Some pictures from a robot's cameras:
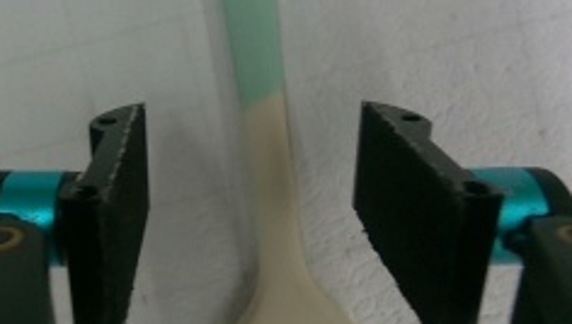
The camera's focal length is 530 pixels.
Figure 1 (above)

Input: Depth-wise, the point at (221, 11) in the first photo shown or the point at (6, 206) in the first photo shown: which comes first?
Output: It's the point at (6, 206) in the first photo shown.
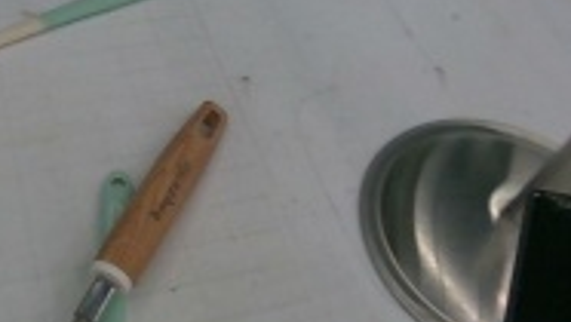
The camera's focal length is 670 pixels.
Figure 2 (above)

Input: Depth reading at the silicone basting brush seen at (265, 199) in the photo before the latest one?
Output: Estimated at 0.119 m.
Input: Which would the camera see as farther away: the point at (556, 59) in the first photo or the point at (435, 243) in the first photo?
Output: The point at (556, 59) in the first photo lies farther out.
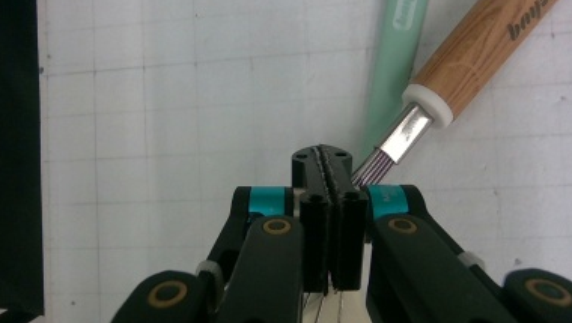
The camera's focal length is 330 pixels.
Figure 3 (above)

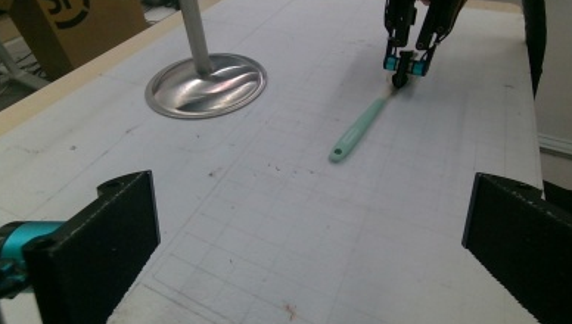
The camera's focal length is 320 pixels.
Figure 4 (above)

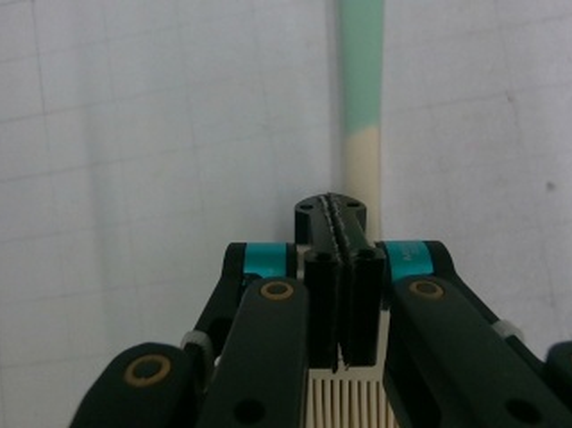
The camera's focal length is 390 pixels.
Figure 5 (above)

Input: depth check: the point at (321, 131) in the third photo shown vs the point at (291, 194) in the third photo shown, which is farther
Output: Farther: the point at (321, 131) in the third photo shown
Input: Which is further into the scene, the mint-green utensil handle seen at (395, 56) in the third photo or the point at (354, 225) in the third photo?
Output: I think the mint-green utensil handle seen at (395, 56) in the third photo.
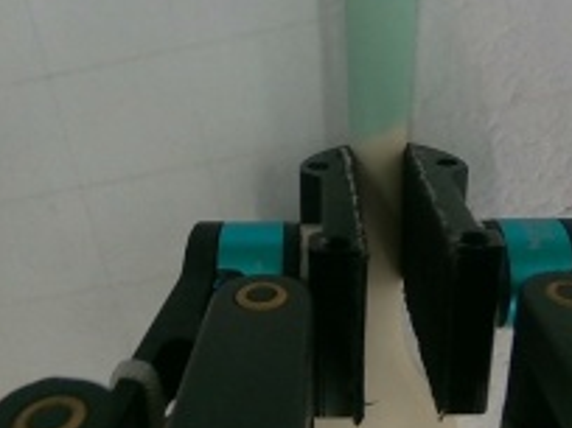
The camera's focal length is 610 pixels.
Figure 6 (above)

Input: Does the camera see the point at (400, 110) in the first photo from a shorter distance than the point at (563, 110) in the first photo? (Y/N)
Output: Y.
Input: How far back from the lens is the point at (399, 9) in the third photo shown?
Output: 0.124 m, roughly.
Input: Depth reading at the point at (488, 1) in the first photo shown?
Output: I'd estimate 0.119 m.
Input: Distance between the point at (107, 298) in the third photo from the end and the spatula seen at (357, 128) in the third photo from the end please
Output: Just about 0.274 m.
